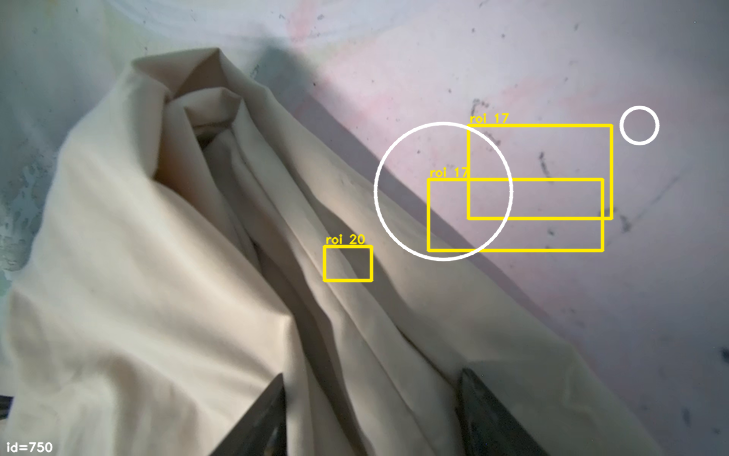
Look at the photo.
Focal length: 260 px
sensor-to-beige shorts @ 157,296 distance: 9.5 cm
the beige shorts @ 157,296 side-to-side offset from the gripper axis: Left 7.7 cm
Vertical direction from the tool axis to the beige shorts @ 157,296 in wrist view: Up
